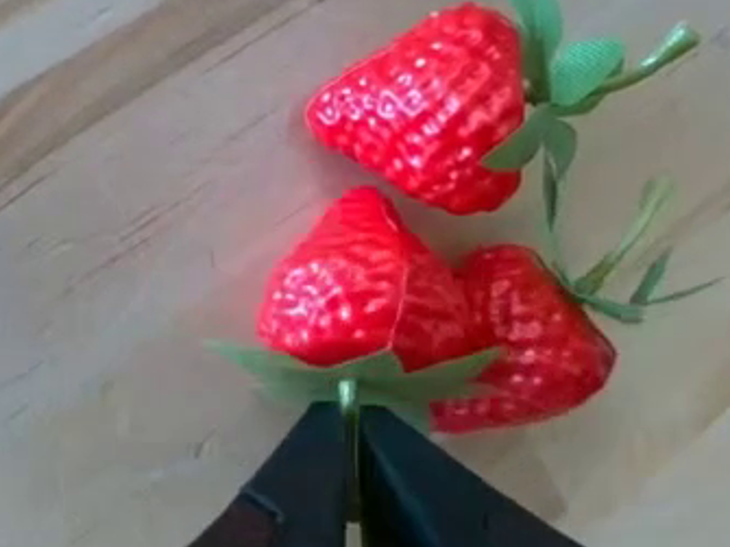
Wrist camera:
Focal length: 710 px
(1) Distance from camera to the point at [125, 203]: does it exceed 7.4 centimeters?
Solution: yes
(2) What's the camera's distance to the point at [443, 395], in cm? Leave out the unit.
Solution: 11.4
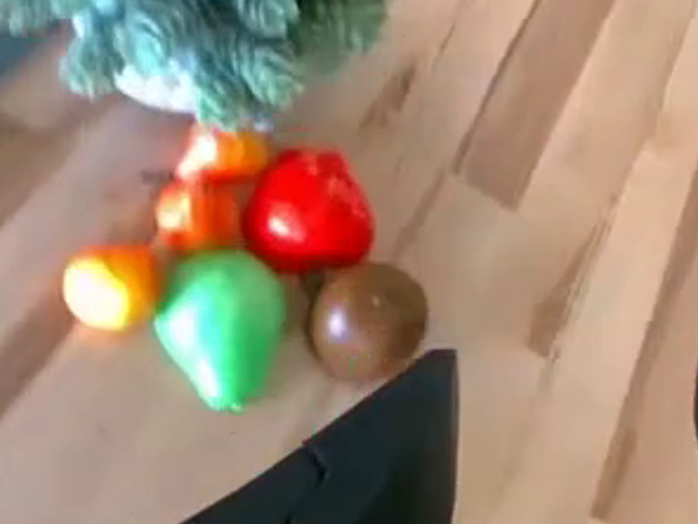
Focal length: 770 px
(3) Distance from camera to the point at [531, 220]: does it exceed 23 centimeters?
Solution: yes
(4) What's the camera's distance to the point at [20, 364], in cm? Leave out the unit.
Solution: 30.1
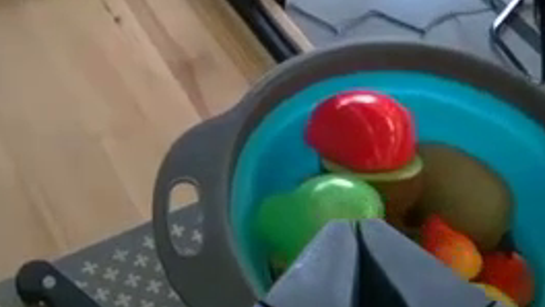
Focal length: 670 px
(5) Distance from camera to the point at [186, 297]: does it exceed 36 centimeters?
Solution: no
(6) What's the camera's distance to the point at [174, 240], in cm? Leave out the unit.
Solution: 26.8
